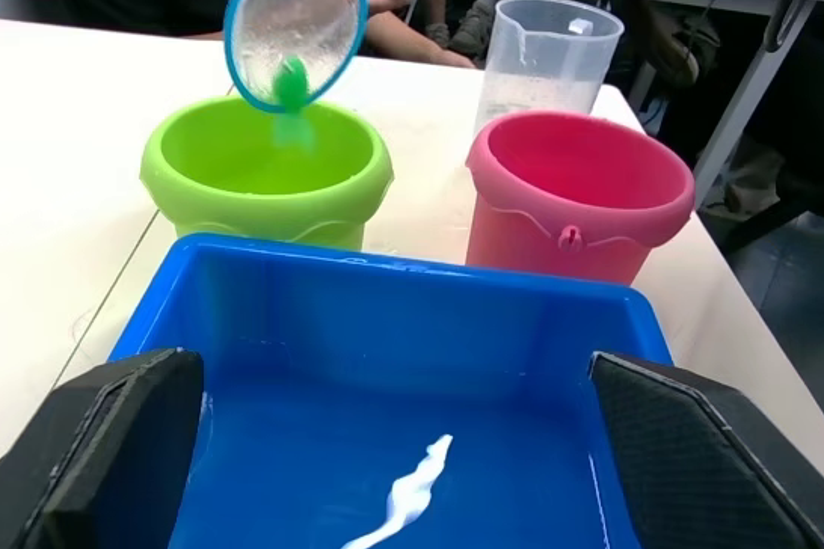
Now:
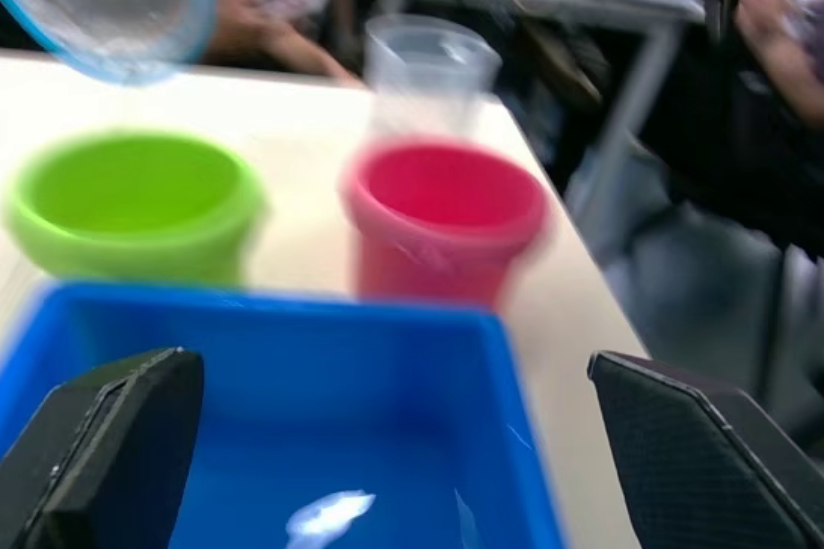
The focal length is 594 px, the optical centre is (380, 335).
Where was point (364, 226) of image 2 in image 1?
[492, 195]
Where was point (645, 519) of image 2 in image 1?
on the gripper
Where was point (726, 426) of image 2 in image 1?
on the gripper
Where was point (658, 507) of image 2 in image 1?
on the gripper
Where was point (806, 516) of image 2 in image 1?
on the gripper
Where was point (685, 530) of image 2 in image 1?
on the gripper
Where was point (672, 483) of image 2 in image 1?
on the gripper
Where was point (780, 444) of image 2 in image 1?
on the gripper
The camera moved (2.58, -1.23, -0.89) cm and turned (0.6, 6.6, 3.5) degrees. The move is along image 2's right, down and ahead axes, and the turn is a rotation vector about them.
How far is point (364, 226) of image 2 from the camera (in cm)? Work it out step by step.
In image 1: (492, 195)
Lens distortion: small
Without the rotation = (492, 195) rotated by (-0.6, -6.6, -3.5) degrees = (414, 199)
Parallax in x = 414 - 364 = 50 px
Pixels from centre = 414 - 380 = 34 px
Depth = (focal length · move right - pixels from centre · move ahead) / parallax = (594 · 2.58 - 34 · (-0.89)) / 50 = (1532.52 - (-30.26)) / 50 = 1562.78 / 50 = 31.3 cm
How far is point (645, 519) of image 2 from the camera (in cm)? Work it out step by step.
In image 1: it moves with the camera, so can't triangulate
Estimated depth ≈ 8.1 cm
